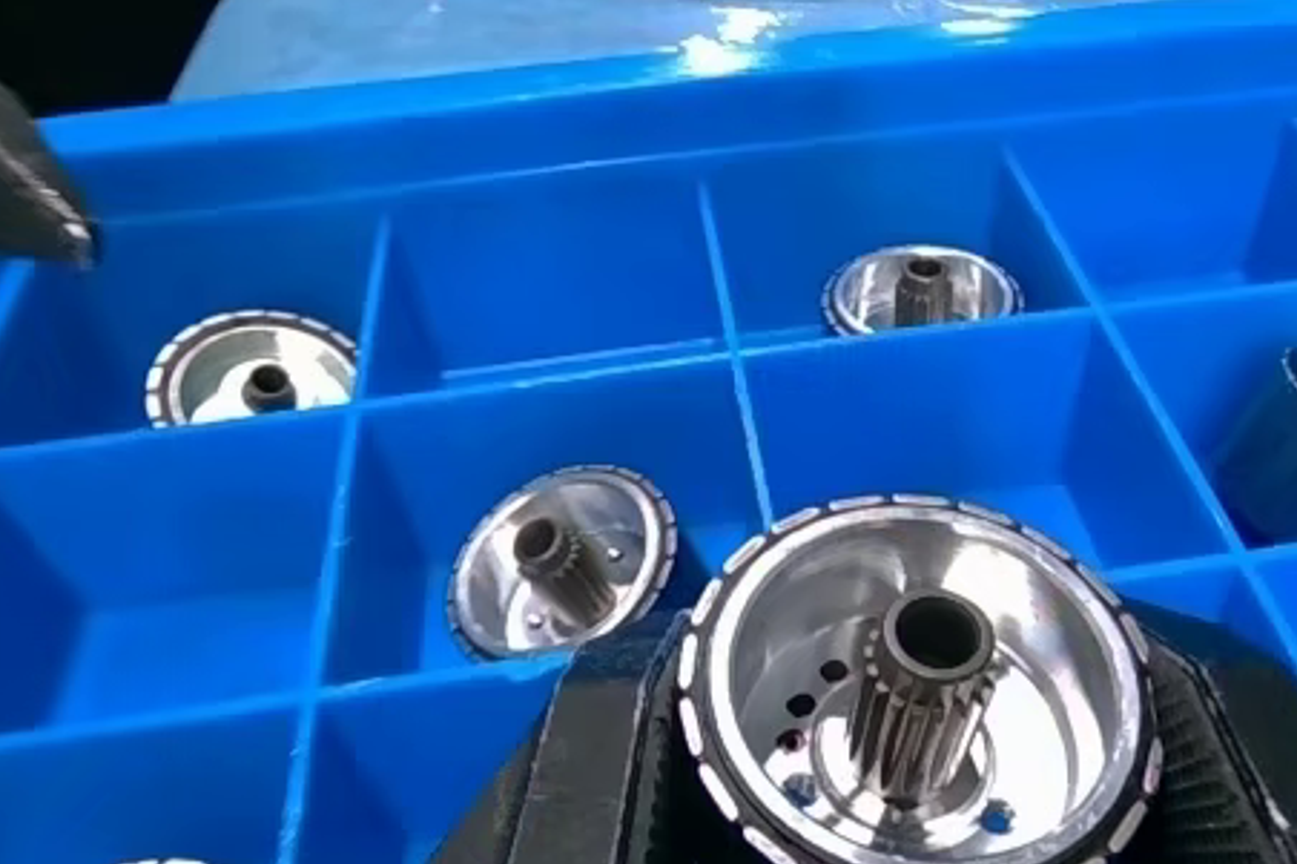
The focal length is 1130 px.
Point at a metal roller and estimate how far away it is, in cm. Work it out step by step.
Position in the image: (913, 704)
Opposite edges: (705, 780), (1147, 714)
Apparent size = √((1147 - 705)² + (780 - 714)²) = 447 px
True size ≈ 3.2 cm
Depth = focal length × true size / apparent size = 1130 × 3.2 / 447 = 8.1 cm
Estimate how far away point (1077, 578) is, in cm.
8.6
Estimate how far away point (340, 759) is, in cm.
13.0
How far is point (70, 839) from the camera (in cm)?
13.6
